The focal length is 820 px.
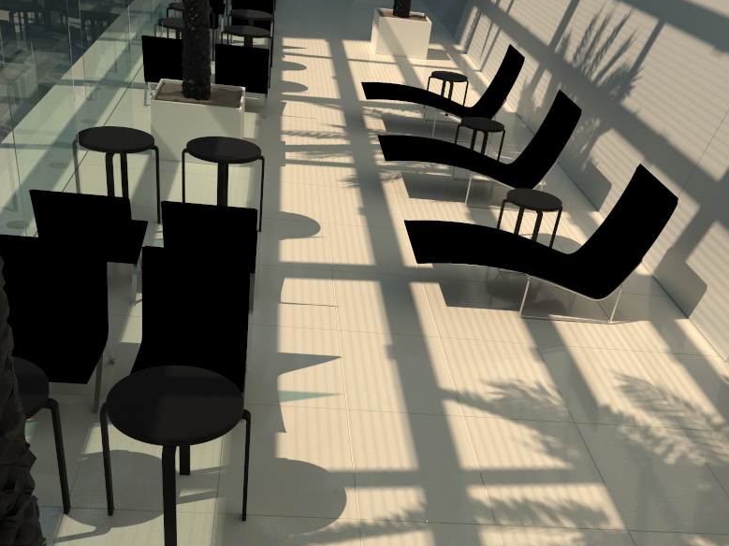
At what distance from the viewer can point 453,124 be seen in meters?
12.8

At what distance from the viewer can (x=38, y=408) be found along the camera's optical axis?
3910 mm

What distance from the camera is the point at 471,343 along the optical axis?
665 cm

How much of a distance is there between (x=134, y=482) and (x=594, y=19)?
973cm

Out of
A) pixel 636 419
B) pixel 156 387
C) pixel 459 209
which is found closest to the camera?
pixel 156 387

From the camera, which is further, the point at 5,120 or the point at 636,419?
the point at 5,120

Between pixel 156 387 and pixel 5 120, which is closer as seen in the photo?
pixel 156 387

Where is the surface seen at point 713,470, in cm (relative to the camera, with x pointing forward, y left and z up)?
(542, -237, -132)

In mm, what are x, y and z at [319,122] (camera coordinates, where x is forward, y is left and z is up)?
(11986, 626, 2025)

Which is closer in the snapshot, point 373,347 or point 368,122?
point 373,347

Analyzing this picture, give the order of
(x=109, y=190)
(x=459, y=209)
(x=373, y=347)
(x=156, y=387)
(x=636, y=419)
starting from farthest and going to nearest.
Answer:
(x=459, y=209) → (x=109, y=190) → (x=373, y=347) → (x=636, y=419) → (x=156, y=387)

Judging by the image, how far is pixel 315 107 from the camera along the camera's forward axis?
12.7 meters

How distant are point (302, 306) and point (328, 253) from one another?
3.79 ft

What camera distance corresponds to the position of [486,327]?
6945 millimetres

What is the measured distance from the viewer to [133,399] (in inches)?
159

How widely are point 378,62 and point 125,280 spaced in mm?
10237

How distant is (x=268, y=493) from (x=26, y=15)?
4170 millimetres

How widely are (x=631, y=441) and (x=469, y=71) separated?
11.8m

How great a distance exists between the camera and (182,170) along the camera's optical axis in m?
7.91

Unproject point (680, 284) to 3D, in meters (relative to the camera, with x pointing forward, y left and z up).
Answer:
(7.90, -2.99, -0.12)

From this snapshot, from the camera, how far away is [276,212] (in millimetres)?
8737

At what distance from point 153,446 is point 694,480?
11.6ft

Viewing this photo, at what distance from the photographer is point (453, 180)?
1040 cm
